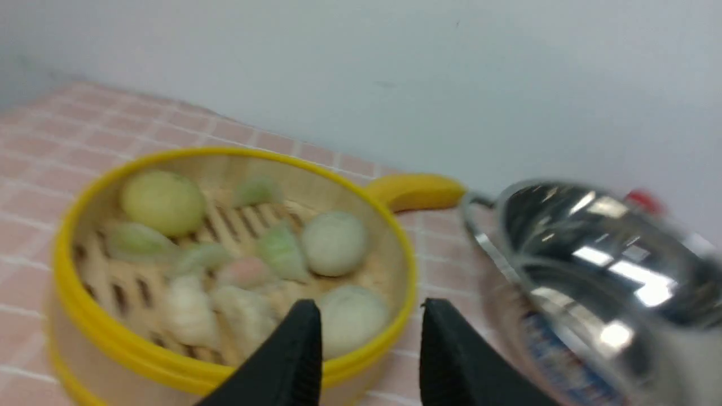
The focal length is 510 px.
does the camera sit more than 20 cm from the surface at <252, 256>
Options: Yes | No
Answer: Yes
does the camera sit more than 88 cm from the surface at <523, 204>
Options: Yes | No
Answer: No
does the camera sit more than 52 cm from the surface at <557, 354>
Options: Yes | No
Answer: No
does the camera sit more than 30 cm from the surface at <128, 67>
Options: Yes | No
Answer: Yes
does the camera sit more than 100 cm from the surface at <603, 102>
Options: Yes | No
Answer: No
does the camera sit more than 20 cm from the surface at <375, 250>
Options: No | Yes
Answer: Yes
